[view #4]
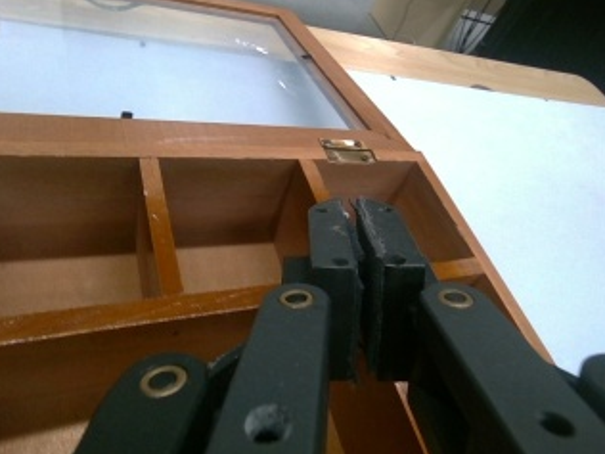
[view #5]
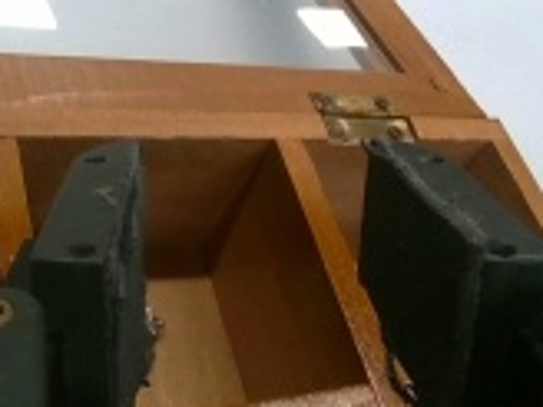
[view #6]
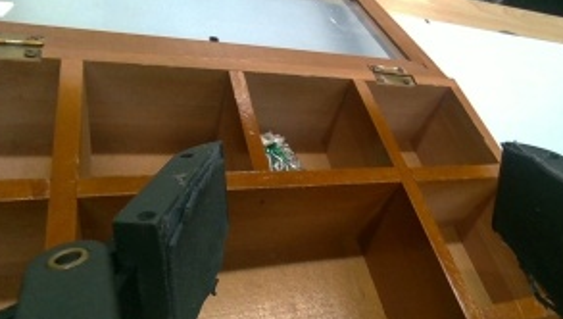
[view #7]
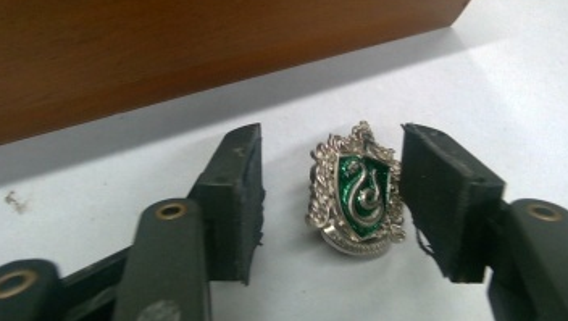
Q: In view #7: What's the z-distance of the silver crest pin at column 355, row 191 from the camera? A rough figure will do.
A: 11 cm
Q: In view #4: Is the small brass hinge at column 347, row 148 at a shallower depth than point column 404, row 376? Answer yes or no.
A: No
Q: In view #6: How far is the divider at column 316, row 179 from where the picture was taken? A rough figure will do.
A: 16 cm
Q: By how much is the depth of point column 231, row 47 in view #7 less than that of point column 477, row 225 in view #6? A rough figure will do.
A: 10 cm
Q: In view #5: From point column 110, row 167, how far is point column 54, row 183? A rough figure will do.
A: 5 cm
